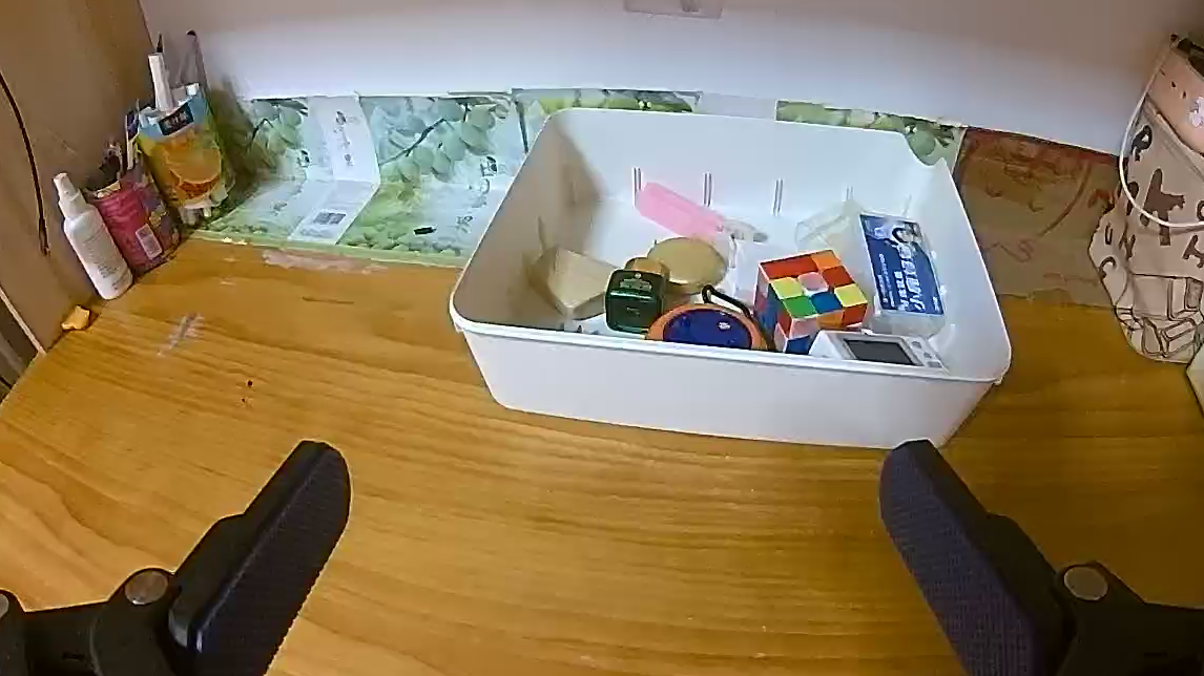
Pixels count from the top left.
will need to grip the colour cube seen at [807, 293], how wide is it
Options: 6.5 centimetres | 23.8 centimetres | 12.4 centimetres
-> 6.5 centimetres
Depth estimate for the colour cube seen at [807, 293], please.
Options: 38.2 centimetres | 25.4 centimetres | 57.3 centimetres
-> 38.2 centimetres
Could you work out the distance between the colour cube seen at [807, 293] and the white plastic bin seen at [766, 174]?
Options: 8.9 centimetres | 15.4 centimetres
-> 15.4 centimetres
